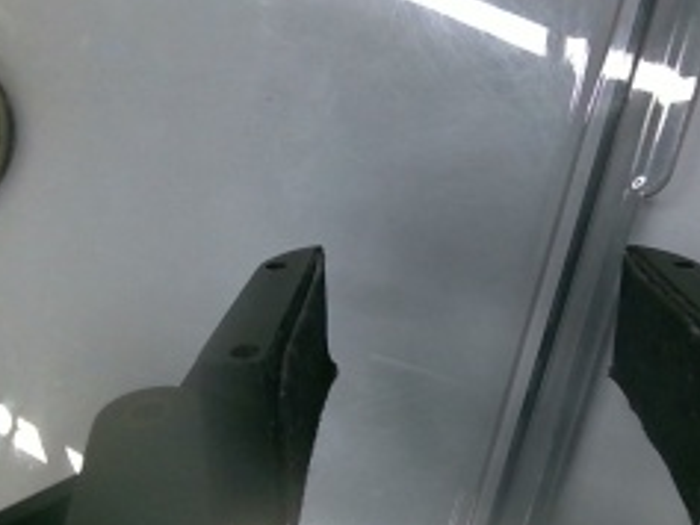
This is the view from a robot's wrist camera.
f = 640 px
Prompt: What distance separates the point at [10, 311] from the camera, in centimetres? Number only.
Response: 15.5

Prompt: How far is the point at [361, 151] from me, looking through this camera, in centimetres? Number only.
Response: 12.1

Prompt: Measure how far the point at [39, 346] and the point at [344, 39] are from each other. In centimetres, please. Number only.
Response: 9.7

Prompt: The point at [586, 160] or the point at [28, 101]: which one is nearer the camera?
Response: point at [586, 160]

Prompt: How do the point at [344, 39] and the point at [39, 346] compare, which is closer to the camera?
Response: point at [344, 39]

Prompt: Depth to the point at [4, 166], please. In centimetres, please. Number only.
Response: 15.3

